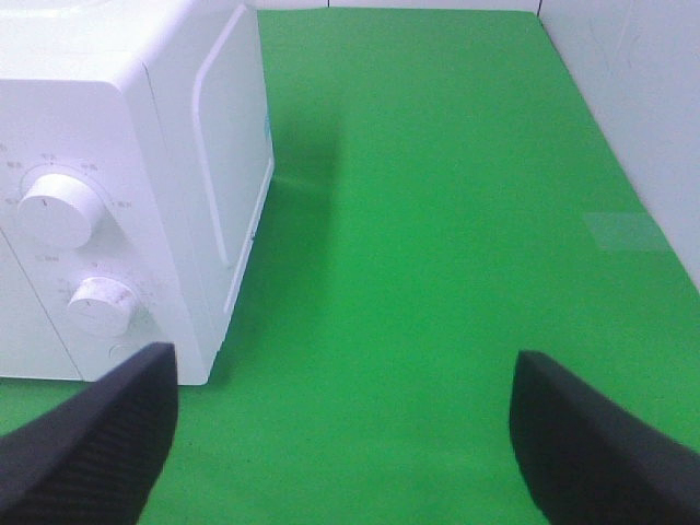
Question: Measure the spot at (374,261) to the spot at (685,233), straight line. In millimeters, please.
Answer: 294 millimeters

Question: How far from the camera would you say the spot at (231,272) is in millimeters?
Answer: 446 millimeters

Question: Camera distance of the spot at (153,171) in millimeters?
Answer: 285 millimeters

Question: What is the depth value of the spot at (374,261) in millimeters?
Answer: 523 millimeters

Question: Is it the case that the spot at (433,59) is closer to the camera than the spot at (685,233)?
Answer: no

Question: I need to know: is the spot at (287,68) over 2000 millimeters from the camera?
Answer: no

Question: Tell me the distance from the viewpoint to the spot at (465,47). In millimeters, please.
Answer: 898 millimeters

